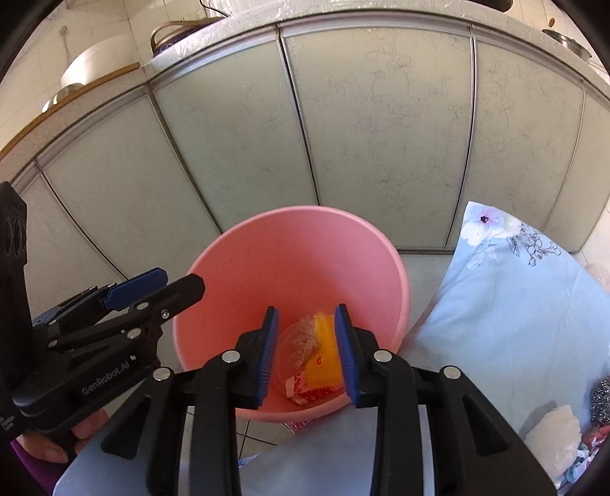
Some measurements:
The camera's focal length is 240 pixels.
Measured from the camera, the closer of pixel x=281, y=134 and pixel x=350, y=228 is pixel x=350, y=228.
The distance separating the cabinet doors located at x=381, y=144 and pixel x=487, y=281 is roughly 415 mm.
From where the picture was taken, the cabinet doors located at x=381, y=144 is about 479 mm away.
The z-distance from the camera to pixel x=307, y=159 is 550 mm.
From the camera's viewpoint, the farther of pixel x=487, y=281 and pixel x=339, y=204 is pixel x=339, y=204.
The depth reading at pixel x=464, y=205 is 539 mm.
